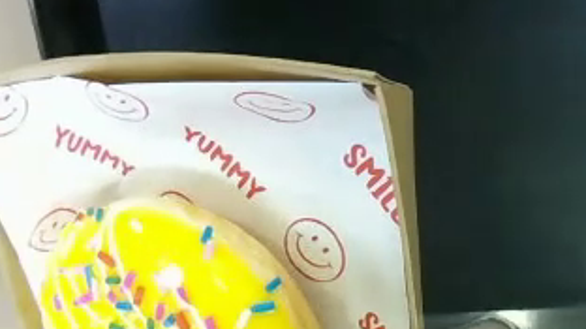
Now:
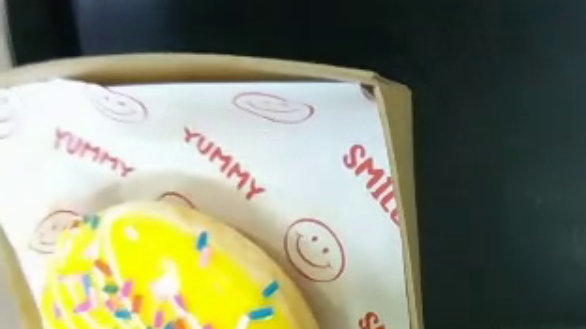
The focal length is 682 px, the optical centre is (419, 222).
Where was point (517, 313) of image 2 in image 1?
[510, 291]
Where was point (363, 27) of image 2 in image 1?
[369, 30]
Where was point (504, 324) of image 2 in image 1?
[499, 302]
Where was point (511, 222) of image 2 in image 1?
[506, 207]
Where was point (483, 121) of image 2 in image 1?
[480, 115]
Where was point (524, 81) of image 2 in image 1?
[517, 79]
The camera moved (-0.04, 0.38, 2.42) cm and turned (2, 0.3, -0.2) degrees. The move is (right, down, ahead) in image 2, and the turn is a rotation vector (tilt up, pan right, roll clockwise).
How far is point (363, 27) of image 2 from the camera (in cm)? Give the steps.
Match in image 1: (369, 30)
Lens distortion: too large to triangulate
Depth ≈ 23.6 cm
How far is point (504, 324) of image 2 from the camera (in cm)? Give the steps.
Match in image 1: (499, 302)
Lens distortion: small
With the camera's turn undone = (499, 302) rotated by (-2, -0.3, 0.2) degrees = (495, 326)
Disparity in x = 495 − 504 = -9 px, too small to triangulate
Depth ≈ 29.4 cm
